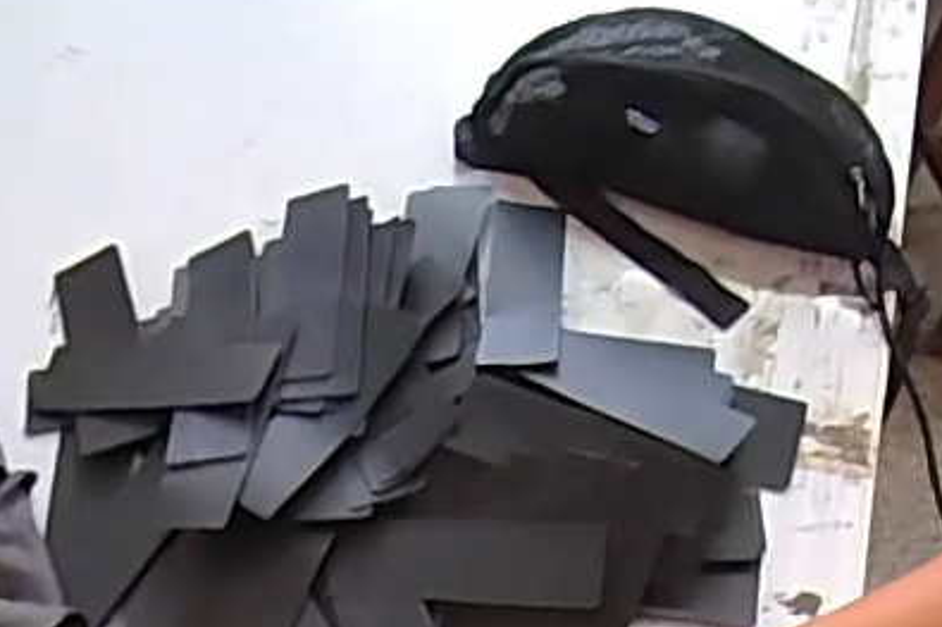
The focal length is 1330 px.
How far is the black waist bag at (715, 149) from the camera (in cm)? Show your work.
Endpoints: (511, 53), (922, 317)
Physical span ≈ 32.1 cm
Apparent span = √((922 − 511)² + (317 − 53)²) = 488 px
Depth = focal length × physical span / apparent span = 1330 × 32.1 / 488 = 87.5 cm
